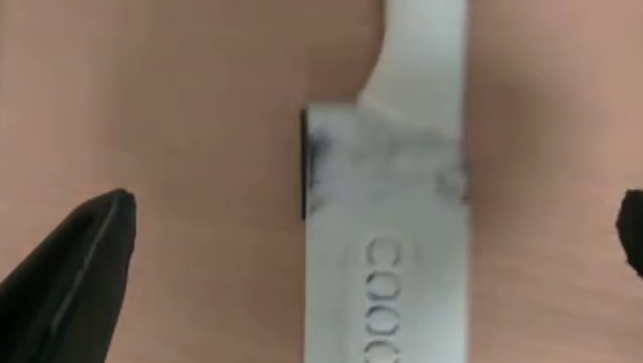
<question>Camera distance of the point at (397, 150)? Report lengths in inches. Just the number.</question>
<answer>6.4</answer>
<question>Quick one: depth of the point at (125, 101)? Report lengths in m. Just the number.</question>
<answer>0.178</answer>
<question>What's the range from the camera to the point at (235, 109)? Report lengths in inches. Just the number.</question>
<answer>7.0</answer>
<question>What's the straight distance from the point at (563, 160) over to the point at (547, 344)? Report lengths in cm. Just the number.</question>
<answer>5.1</answer>
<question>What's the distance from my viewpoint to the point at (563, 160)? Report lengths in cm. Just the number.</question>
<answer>17.8</answer>
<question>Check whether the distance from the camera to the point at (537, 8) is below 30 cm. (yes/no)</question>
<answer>yes</answer>
